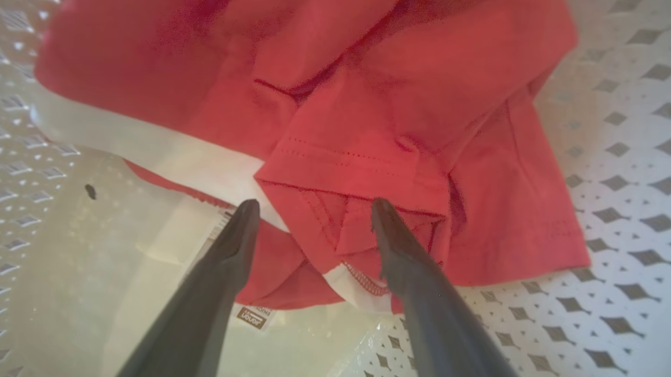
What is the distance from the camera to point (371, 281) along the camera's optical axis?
140 mm

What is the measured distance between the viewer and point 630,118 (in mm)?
99

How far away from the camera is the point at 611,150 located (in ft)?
0.35

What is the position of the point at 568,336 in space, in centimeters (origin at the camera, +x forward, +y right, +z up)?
(10.6, 8.5, -5.4)

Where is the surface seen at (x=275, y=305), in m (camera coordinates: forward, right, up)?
(0.133, -0.028, -0.054)

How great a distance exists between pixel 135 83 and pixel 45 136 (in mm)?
46

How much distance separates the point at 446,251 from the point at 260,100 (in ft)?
0.35

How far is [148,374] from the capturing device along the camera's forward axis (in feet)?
0.18

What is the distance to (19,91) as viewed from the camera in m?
0.09

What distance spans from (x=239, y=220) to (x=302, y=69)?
60 millimetres

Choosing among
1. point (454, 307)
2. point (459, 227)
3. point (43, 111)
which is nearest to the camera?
point (454, 307)

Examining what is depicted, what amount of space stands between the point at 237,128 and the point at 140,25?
0.05m

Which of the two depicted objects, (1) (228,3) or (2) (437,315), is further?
(1) (228,3)

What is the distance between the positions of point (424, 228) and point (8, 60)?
163mm

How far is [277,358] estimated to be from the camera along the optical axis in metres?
0.17

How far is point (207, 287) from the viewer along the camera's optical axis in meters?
0.07

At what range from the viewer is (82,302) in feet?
0.47

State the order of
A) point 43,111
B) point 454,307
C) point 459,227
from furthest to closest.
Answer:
point 459,227
point 43,111
point 454,307

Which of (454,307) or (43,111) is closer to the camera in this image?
(454,307)

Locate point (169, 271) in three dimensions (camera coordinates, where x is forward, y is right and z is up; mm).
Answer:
(153, -91, -45)

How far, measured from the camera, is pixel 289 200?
0.12 metres

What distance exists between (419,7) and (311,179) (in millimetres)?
73
